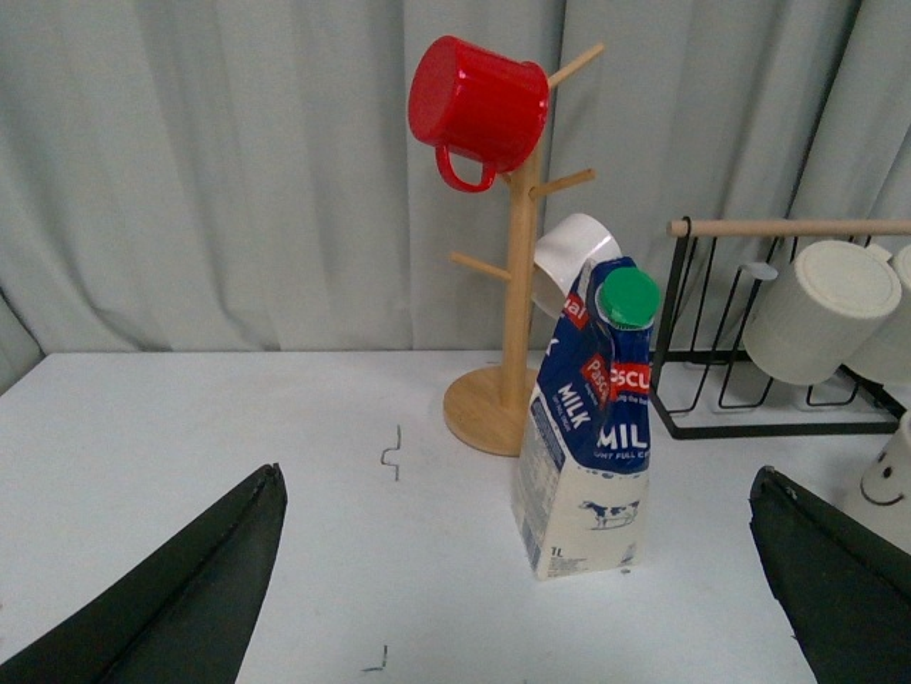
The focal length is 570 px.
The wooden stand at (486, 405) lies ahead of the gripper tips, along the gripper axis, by 34 cm.
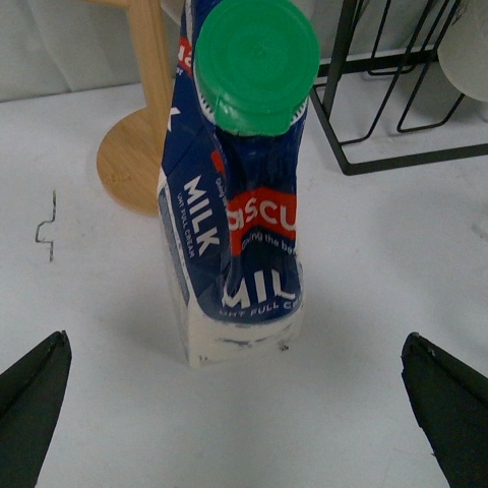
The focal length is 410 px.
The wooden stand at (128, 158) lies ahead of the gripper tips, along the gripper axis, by 25 cm.
